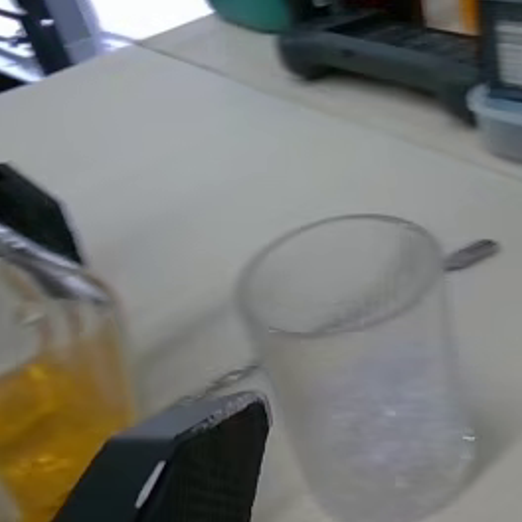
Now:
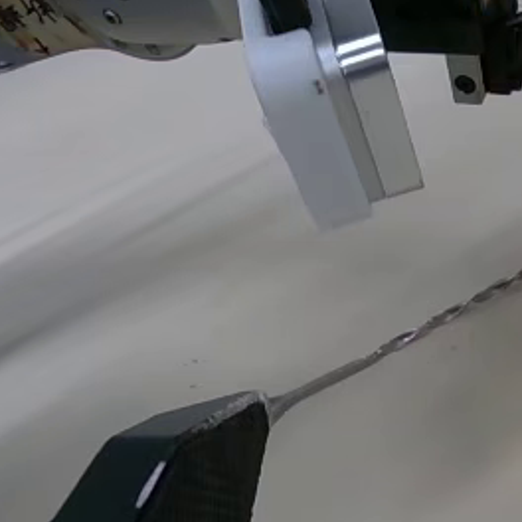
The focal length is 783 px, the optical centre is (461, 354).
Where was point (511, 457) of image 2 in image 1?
[272, 496]
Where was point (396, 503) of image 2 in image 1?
out of view
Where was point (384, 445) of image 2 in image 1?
hidden
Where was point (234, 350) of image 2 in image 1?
hidden
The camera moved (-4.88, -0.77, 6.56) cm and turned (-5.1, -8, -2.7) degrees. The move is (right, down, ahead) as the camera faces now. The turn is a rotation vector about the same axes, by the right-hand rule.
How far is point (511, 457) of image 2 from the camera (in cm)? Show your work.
Same point in image 1: (272, 496)
Lens distortion: small
Corrected for the turn = (272, 496) rotated by (5.1, 8, 2.7) degrees = (382, 416)
Shift in x = 382 - 511 = -129 px
Pixels from centre = 382 - 461 = -79 px
Depth = (focal length * move right - pixels from centre * move ahead) / shift = (783 * (-4.88) - (-79) * 6.56) / (-129) = (-3821.04 - (-518.24)) / (-129) = -3302.8 / (-129) = 25.6 cm
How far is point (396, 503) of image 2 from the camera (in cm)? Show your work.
Same point in image 1: out of view, so can't triangulate
Depth by eye: about 24.7 cm
